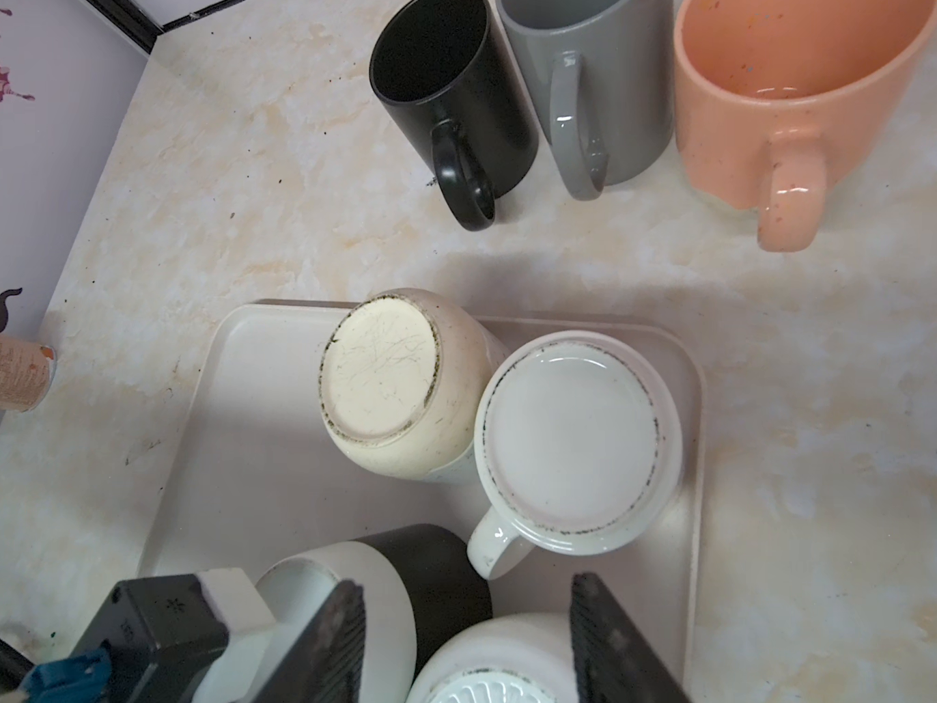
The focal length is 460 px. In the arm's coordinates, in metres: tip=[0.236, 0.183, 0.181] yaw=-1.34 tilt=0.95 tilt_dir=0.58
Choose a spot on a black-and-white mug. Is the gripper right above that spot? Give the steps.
Black-and-white mug: at (431, 559)
Spot straight below the gripper: (602, 566)
Offset right in the picture ≈ -0.076 m
Offset up in the picture ≈ 0.004 m
Picture right, in the arm's axes = (cos(yaw), sin(yaw)) = (cos(-1.34), sin(-1.34)) = (0.229, -0.973)
Picture up, in the arm's axes = (-sin(yaw), cos(yaw)) = (0.973, 0.229)
Move = offset right × picture right + offset up × picture up = -0.076 × (0.229, -0.973) + 0.004 × (0.973, 0.229) = (-0.014, 0.075) m
Goal = tip + move = (0.236, 0.183) + (-0.014, 0.075) = (0.222, 0.258) m
Length of the move = √((-0.014)² + 0.075²) = 0.076 m
Lined up (within 0.02 m)? 0.076 ≥ 0.02, so no
